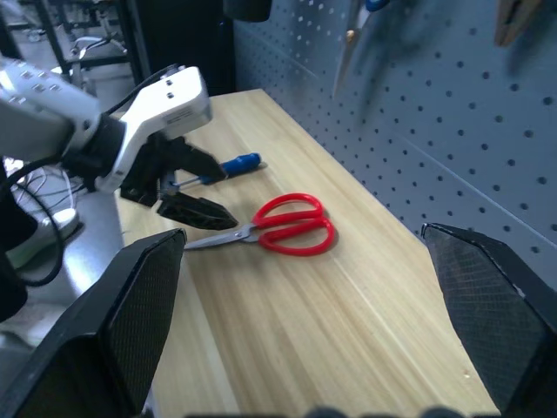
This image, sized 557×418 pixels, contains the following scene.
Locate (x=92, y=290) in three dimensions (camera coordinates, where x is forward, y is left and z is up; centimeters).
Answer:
(6.9, 3.7, -1.7)

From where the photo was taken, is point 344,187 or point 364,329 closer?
point 364,329

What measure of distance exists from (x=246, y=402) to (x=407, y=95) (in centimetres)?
29.8

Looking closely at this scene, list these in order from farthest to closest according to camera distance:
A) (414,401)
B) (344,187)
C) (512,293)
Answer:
(344,187) → (414,401) → (512,293)

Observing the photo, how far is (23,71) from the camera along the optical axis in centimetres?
22.6

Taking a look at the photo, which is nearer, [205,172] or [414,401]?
[414,401]

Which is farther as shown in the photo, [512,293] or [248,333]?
[248,333]

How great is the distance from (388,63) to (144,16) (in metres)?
0.575

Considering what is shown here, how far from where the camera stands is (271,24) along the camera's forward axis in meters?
0.541

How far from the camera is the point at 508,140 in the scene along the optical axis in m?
0.246

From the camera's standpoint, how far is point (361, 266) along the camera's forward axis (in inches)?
13.44

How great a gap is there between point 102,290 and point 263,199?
35.0 cm

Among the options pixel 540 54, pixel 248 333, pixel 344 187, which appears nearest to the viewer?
pixel 540 54

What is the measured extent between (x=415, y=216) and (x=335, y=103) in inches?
7.05

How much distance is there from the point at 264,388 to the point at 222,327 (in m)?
0.062

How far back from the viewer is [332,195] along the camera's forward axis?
1.384 feet

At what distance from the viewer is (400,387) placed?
0.835 feet

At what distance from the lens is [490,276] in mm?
73

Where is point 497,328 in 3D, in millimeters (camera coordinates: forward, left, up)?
(70, -46, -25)

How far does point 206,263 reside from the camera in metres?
0.342

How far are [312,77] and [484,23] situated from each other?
260 mm

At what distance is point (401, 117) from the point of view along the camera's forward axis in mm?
336

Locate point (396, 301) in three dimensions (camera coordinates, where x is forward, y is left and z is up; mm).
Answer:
(310, -111, -84)
